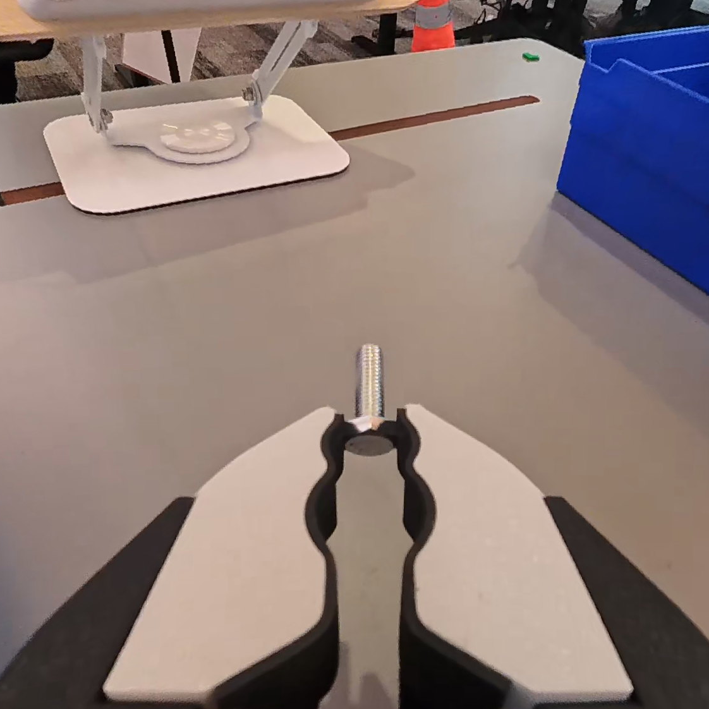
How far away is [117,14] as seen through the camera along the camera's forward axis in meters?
0.319

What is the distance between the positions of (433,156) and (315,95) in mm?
163

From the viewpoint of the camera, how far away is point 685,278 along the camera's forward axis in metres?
0.380

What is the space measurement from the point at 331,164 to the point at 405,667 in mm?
449

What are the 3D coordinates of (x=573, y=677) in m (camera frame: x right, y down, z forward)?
(0.028, 0.041, 0.056)

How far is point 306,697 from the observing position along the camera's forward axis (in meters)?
0.066

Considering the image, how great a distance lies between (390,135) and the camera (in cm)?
53.2

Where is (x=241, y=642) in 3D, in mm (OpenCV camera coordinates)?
(-15, 39, 63)

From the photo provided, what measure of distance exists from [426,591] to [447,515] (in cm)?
1.8

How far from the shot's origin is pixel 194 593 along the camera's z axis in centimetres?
7.1

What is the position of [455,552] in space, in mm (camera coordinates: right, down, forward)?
(16, 32, 77)

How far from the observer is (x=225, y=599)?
0.070 metres

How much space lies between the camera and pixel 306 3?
1.204 feet

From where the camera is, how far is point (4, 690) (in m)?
0.058

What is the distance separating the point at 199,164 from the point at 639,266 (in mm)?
354

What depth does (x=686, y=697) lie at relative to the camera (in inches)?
2.10
